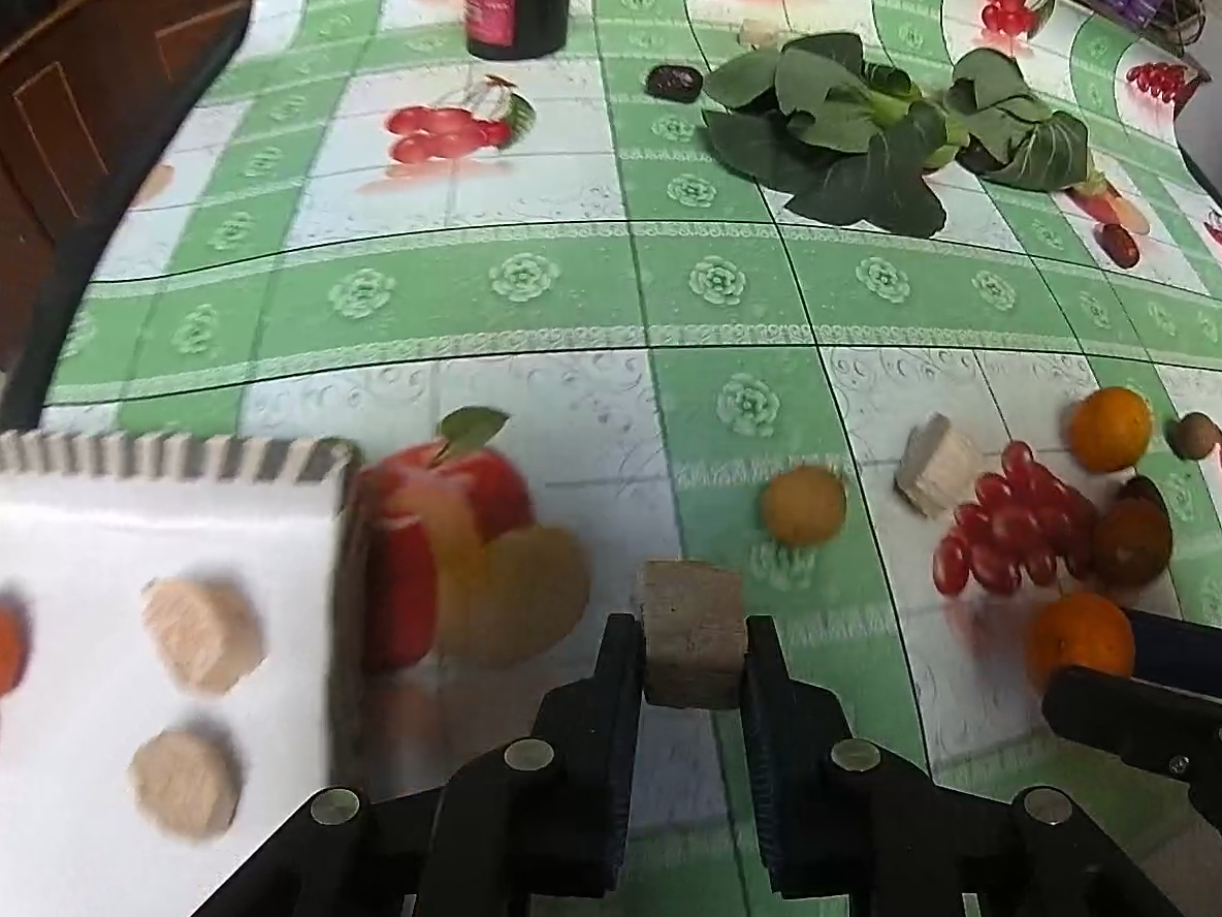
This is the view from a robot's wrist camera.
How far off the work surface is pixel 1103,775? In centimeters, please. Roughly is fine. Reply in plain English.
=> Its height is 0cm.
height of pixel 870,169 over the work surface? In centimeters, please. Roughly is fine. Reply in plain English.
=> Its height is 2cm.
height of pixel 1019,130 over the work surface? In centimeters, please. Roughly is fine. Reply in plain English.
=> Its height is 3cm.
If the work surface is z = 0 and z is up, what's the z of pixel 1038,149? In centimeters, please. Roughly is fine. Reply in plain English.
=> Its height is 3cm.
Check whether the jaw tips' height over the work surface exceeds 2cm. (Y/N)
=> Y
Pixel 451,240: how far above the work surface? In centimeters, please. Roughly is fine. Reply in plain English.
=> It's 0cm up.
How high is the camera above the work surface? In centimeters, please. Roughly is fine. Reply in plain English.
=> It's 16cm up.
